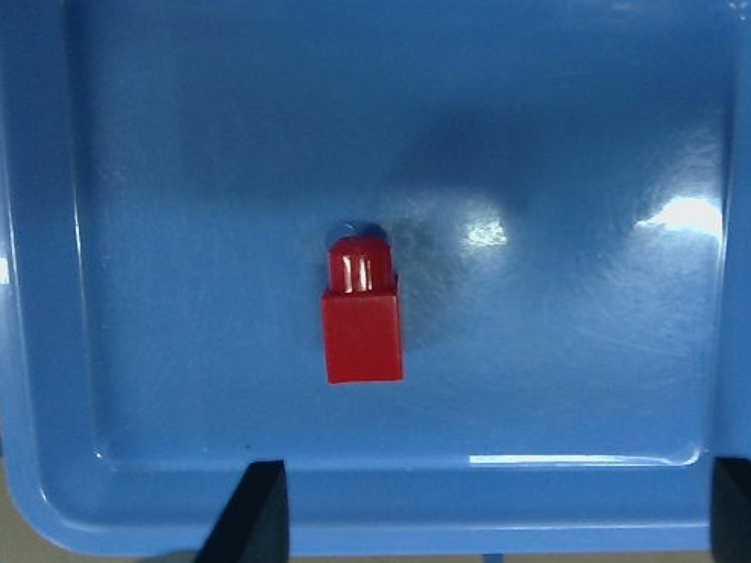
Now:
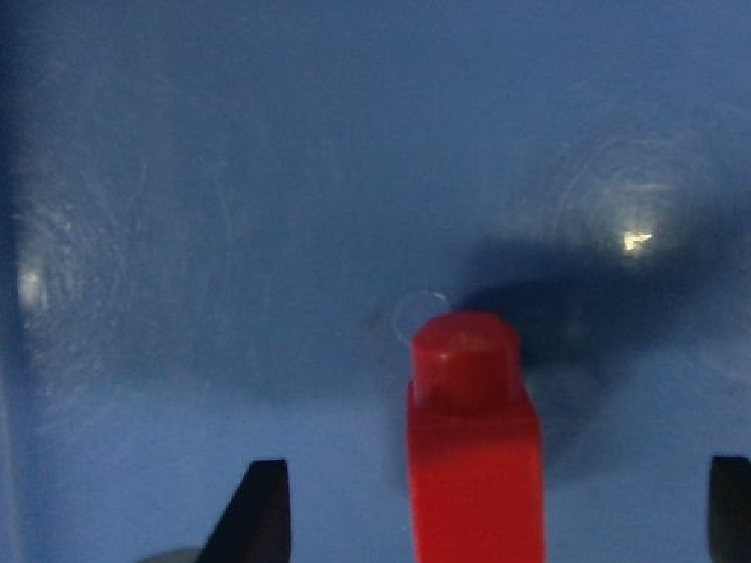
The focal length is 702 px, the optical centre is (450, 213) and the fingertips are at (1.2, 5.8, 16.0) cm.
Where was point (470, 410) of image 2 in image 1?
[360, 289]
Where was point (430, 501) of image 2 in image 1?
[335, 337]
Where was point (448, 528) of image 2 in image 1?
[346, 355]
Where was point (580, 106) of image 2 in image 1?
[435, 109]
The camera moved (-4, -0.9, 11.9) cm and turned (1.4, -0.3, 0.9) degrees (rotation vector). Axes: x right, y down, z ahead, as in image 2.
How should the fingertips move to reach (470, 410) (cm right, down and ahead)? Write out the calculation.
In image 1: (360, 289)
Lens distortion: small
Without the rotation = (360, 289) rotated by (-1.4, 0.3, -0.9) degrees = (365, 308)
Disparity in x = 365 − 470 = -105 px
Pixels from centre = 365 − 450 = -85 px
Depth = (focal length × move right − pixels from centre × move ahead) / disparity = (702 × (-4) − (-85) × 11.9) / (-105) = (-2808 − (-1011.5)) / (-105) = -1796.5 / (-105) = 17.1 cm
Right of the camera = (x − centre x) × depth / focal length = (470 − 450) × 17.1 / 702 = 0.5 cm
Down from the camera = (y − centre y) × depth / focal length = (410 − 213) × 17.1 / 702 = 4.8 cm
From the fingertips = (right, down, depth) − fingertips = (0.5, 4.8, 17.1) − (1.2, 5.8, 16.0) = (-0.7, -1.0, 1.1) cm
If I closed now, would that point be between the fingertips? maybe
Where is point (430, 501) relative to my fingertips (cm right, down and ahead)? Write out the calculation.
In image 1: (335, 337)
Lens distortion: small
Without the rotation = (335, 337) rotated by (-1.4, 0.3, -0.9) degrees = (340, 356)
Disparity in y = 356 − 501 = -145 px
Pixels from centre = 356 − 213 = 143 px
Depth = (focal length × move down − pixels from centre × move ahead) / disparity = (702 × (-0.9) − 143 × 11.9) / (-145) = (-631.8 − 1701.7) / (-145) = -2333.5 / (-145) = 16.1 cm
Right of the camera = (x − centre x) × depth / focal length = (430 − 450) × 16.1 / 702 = -0.5 cm
Down from the camera = (y − centre y) × depth / focal length = (501 − 213) × 16.1 / 702 = 6.6 cm
From the fingertips = (right, down, depth) − fingertips = (-0.5, 6.6, 16.1) − (1.2, 5.8, 16.0) = (-1.7, 0.8, 0.1) cm
If I closed now, would that point be between the fingertips? yes
